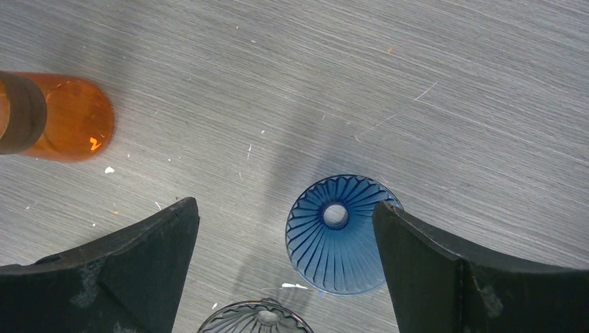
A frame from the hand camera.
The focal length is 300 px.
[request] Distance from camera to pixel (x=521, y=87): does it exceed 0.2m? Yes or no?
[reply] yes
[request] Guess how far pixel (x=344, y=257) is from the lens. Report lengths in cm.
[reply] Pixel (x=344, y=257) appears at a camera distance of 26.4cm.
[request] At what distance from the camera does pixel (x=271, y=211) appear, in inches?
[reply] Pixel (x=271, y=211) sits 12.3in from the camera.
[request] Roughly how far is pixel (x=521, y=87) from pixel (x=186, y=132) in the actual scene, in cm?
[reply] Taking depth into account, pixel (x=521, y=87) and pixel (x=186, y=132) are 33.6cm apart.
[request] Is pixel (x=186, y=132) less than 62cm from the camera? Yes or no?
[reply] yes
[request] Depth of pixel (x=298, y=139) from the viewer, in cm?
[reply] Pixel (x=298, y=139) is at a depth of 30.6cm.
